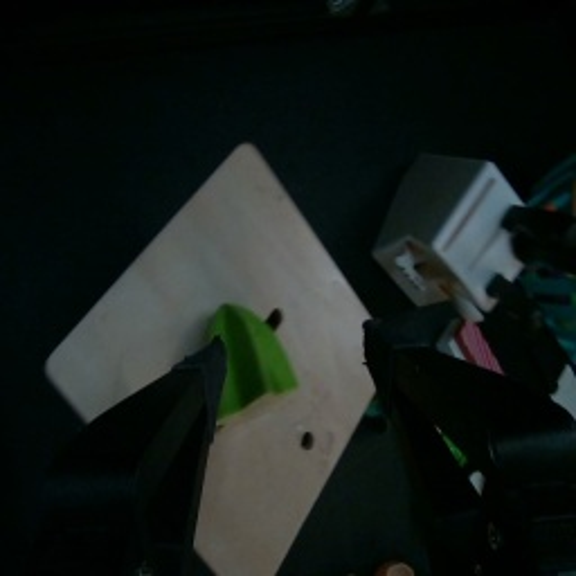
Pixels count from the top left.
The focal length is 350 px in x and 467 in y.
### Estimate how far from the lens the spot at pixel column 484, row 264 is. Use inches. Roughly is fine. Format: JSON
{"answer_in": 10}

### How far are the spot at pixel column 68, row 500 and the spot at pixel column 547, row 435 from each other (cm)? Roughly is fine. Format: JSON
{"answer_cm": 10}

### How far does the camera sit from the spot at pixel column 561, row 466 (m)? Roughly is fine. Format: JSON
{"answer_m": 0.07}

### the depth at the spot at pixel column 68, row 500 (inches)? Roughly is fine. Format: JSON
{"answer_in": 3}

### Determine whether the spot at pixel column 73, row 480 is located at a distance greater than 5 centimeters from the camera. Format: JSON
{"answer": true}

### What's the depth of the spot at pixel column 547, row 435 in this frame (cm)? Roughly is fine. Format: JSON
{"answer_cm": 7}

